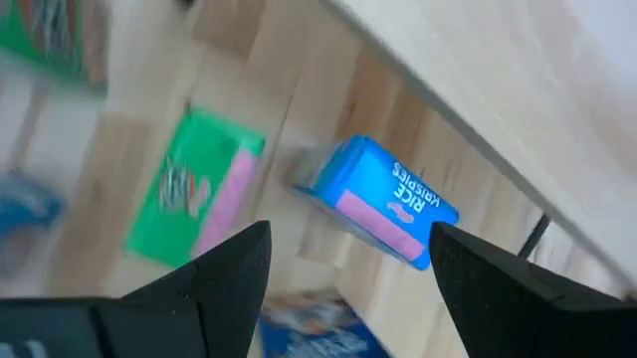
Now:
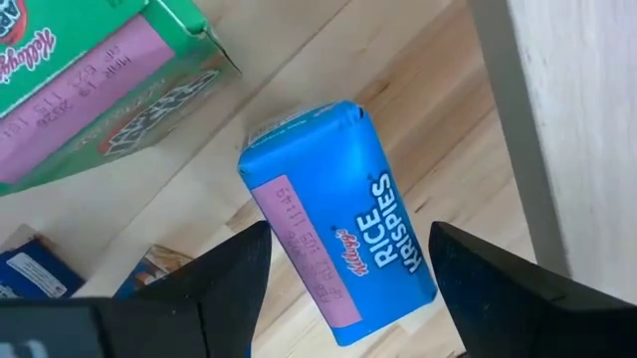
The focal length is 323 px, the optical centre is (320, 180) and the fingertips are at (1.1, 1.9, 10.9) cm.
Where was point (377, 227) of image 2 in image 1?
[406, 192]
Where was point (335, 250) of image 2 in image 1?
[392, 215]
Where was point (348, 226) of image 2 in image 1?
[391, 199]
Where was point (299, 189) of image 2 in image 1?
[359, 193]
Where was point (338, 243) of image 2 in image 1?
[391, 210]
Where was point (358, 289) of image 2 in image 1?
[411, 230]
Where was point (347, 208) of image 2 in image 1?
[386, 190]
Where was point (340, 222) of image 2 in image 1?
[386, 199]
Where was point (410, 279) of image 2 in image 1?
[439, 210]
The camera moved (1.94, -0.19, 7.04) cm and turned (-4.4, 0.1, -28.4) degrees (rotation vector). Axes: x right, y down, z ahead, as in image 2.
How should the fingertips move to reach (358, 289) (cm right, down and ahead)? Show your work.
In image 1: (411, 230)
Lens distortion: small
Without the rotation = (411, 230) rotated by (4.4, -0.1, 28.4) degrees = (381, 242)
Disparity in y = 242 - 289 = -47 px
Pixels from centre = 242 - 180 = 62 px
Depth = (focal length * move down - pixels from centre * move ahead) / disparity = (323 * (-0.19) - 62 * 7.04) / (-47) = (-61.37 - 436.48) / (-47) = -497.85 / (-47) = 10.6 cm
Right of the camera = (x - centre x) * depth / focal length = (358 - 320) * 10.6 / 323 = 1.2 cm
Down from the camera = (y - centre y) * depth / focal length = (289 - 180) * 10.6 / 323 = 3.6 cm
Offset = (right, down, depth) - fingertips = (1.2, 3.6, 10.6) - (1.1, 1.9, 10.9) = (0.1, 1.7, -0.3) cm
Between the fingers? maybe
